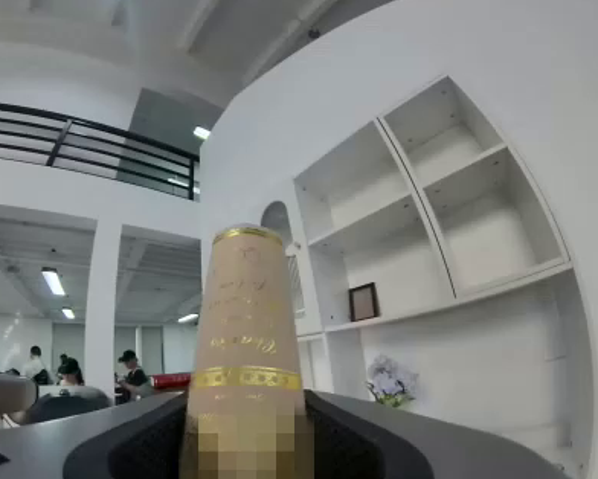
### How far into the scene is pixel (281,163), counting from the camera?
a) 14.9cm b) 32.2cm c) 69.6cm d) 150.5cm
d)

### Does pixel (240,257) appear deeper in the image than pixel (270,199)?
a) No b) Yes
a)

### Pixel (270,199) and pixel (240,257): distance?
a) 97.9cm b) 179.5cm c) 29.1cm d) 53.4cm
a)

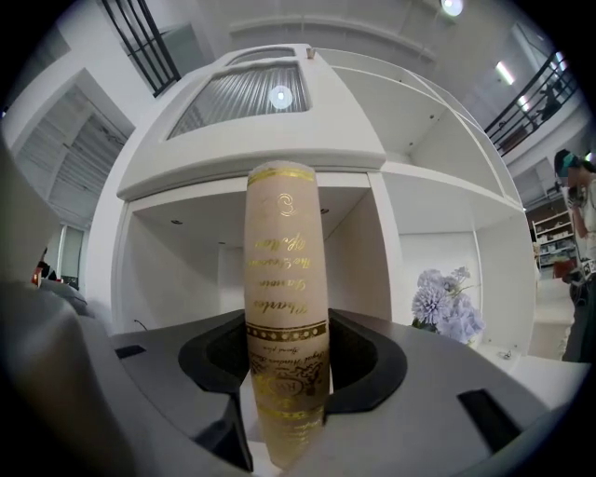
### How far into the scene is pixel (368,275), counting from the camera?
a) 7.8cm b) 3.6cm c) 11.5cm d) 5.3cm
c)

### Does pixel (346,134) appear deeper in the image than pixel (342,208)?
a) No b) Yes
a)

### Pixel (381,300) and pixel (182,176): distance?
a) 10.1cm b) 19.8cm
b)

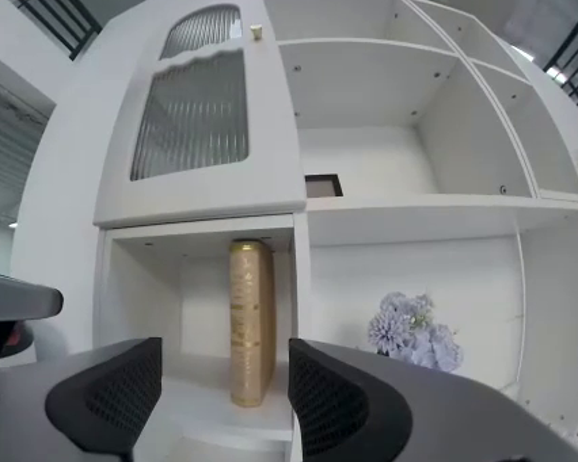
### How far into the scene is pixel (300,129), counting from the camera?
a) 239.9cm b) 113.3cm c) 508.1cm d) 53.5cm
d)

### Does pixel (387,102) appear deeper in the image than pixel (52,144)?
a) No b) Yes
a)

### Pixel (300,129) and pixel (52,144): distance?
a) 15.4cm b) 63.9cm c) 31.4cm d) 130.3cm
d)

